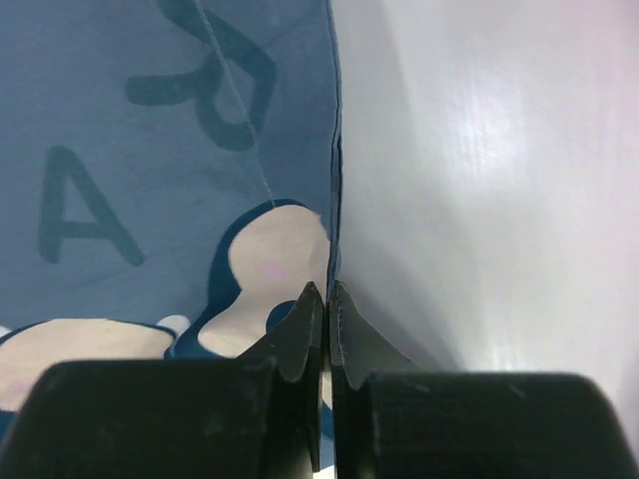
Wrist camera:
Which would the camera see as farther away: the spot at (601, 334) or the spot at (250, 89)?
The spot at (601, 334)
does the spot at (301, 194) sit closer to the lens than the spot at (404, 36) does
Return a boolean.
False
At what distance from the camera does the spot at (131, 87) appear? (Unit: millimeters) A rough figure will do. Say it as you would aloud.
One hundred fifty-one millimetres
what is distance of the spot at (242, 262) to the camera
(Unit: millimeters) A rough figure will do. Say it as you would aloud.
One hundred eighty-two millimetres
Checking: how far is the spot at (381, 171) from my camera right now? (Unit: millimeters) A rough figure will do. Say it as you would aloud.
One hundred sixty-two millimetres
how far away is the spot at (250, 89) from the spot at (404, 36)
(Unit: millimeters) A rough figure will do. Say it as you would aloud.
Sixty-one millimetres
